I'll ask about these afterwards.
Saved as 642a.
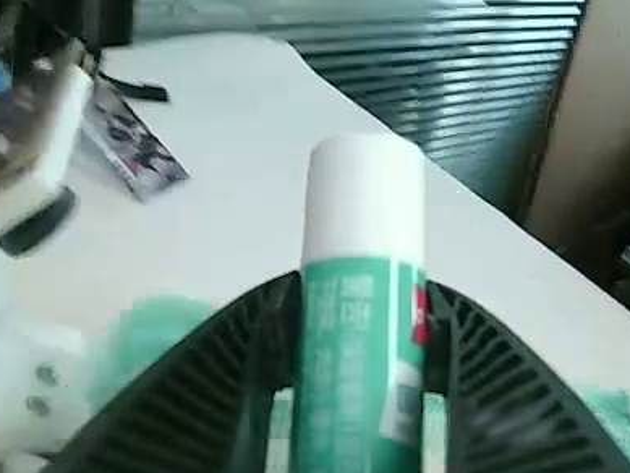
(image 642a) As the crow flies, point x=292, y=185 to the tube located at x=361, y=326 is 445 mm.
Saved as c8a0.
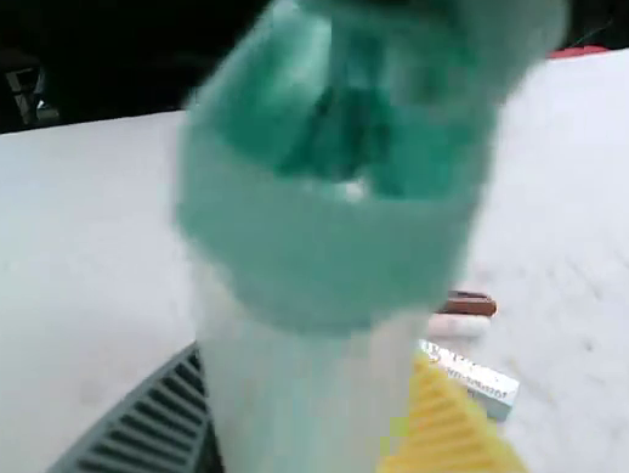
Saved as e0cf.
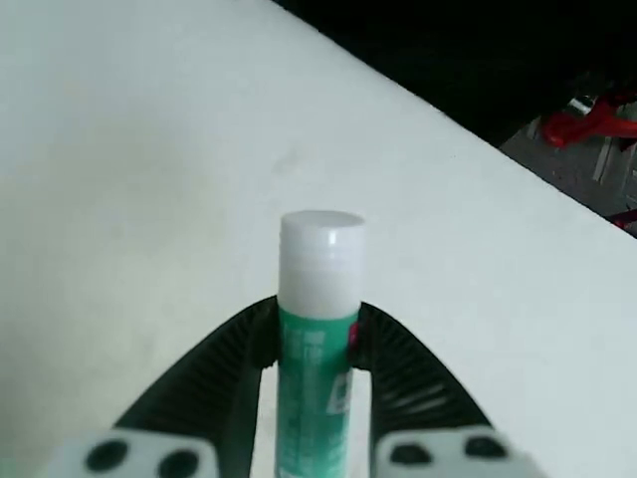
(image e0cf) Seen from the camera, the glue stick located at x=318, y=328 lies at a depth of 120 mm.
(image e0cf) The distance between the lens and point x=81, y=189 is 263 mm.
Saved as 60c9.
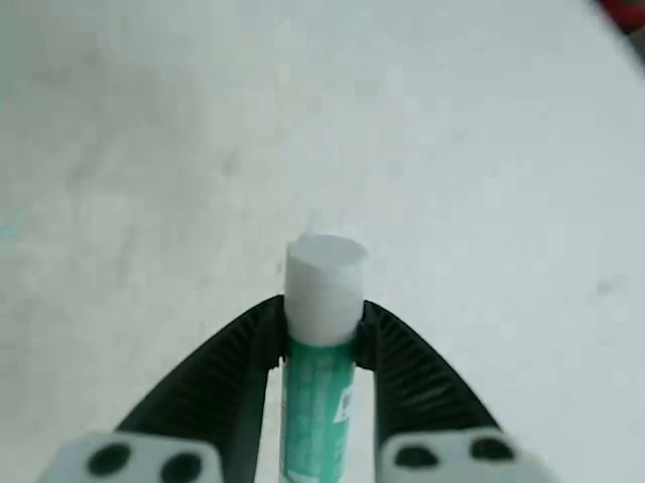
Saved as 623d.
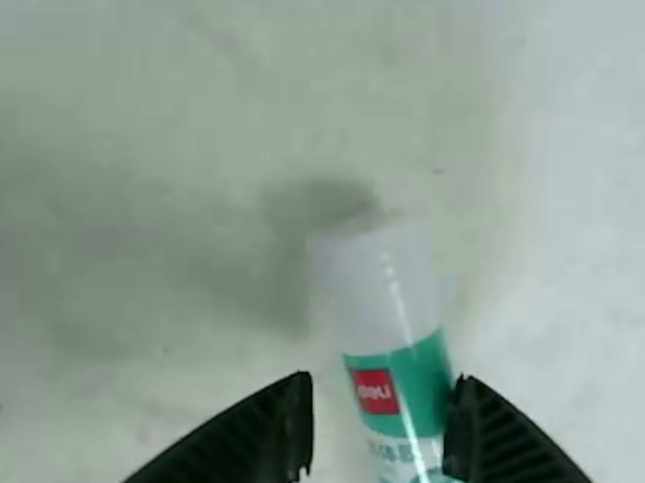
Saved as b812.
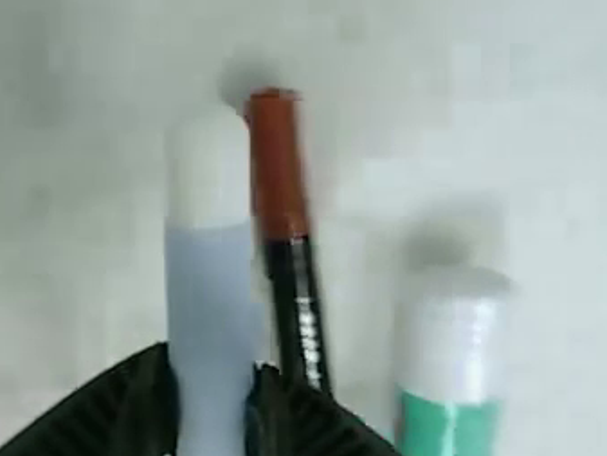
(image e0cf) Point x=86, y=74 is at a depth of 274 mm.
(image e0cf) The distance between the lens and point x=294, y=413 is 126 mm.
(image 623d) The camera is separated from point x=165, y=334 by 143 mm.
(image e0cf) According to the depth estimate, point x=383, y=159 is 313 mm from the camera.
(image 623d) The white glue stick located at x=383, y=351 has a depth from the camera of 129 mm.
